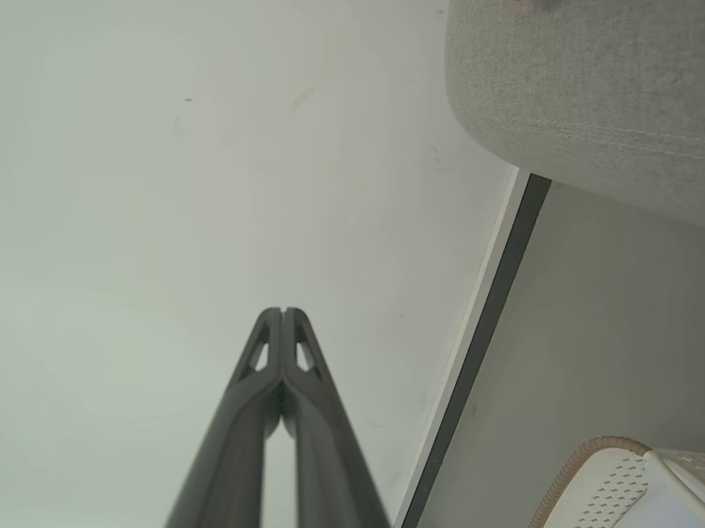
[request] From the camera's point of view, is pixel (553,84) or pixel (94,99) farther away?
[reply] pixel (94,99)
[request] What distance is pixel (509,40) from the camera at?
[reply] 27.2 centimeters
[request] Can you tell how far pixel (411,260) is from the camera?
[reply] 68.0 centimeters
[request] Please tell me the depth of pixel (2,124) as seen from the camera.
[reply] 47.0 centimeters
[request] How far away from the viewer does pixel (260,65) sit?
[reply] 50.7 centimeters
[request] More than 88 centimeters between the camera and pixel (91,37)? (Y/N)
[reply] N
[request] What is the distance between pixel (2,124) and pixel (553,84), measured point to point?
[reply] 65.0 centimeters
